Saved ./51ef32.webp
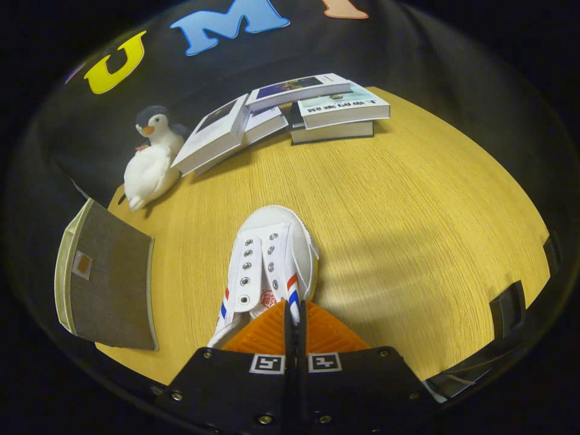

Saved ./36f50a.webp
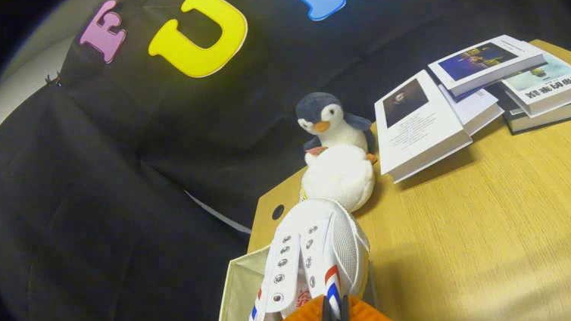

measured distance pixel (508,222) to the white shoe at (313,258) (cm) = 29
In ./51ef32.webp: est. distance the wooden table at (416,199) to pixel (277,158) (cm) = 25
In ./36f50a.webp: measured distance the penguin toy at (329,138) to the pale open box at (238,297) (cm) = 41
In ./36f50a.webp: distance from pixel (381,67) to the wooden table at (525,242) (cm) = 61
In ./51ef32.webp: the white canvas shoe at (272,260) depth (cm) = 17
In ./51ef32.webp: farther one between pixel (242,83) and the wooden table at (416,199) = pixel (242,83)
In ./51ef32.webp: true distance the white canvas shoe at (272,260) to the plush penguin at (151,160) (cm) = 41
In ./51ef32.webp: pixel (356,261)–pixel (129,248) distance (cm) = 36
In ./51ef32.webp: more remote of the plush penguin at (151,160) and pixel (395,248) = plush penguin at (151,160)
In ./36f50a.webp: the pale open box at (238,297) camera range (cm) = 34
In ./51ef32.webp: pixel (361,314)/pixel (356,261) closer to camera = pixel (361,314)
